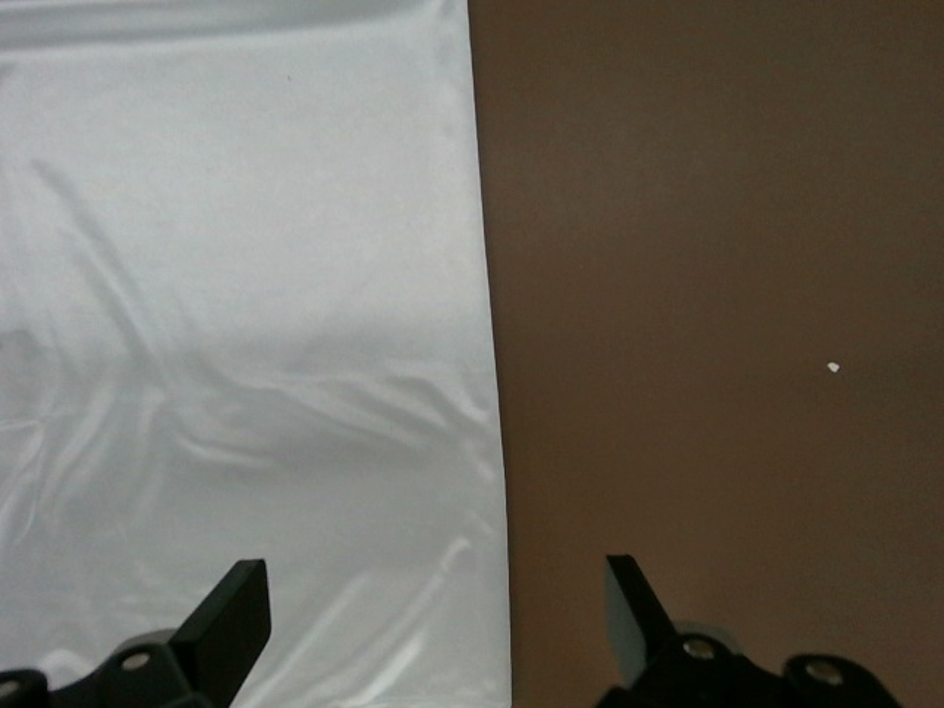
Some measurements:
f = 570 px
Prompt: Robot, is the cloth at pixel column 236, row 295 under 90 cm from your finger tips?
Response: yep

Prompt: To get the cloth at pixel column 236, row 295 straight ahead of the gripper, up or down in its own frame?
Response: up

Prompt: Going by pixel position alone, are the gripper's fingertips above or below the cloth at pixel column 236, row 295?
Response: below

